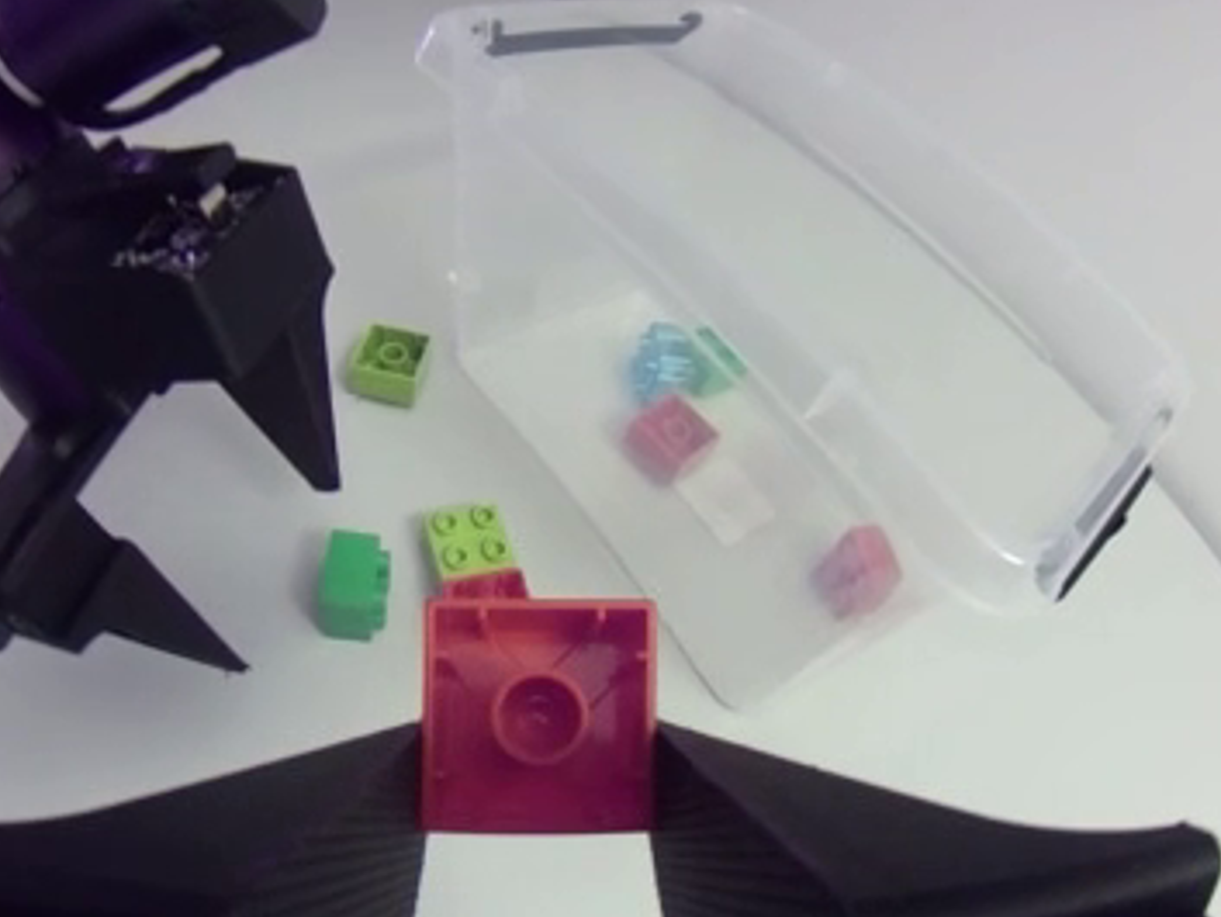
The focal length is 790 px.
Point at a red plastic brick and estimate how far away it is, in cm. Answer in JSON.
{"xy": [537, 718], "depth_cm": 9.9}
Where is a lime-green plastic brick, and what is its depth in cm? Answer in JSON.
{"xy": [385, 371], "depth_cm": 35.1}
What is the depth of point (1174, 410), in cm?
21.8
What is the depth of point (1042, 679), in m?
0.356
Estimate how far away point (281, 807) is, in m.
0.064
